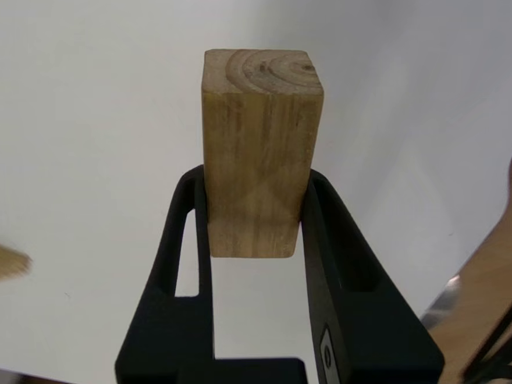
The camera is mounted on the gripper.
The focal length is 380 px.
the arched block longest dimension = 6.3 centimeters
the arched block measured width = 2.8 centimeters
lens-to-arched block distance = 9.6 centimeters
